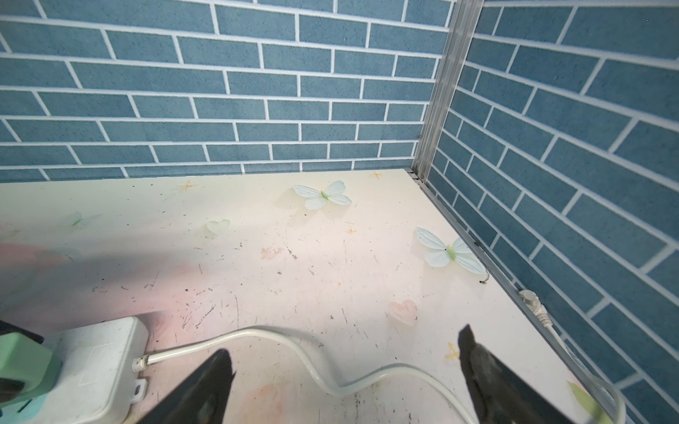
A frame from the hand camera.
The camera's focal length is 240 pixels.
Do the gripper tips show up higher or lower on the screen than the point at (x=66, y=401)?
higher

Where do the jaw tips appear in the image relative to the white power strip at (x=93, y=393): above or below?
above

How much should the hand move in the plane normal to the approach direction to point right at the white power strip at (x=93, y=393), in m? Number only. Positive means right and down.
[-0.191, 0.103]

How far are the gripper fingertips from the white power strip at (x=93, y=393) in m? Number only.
0.222

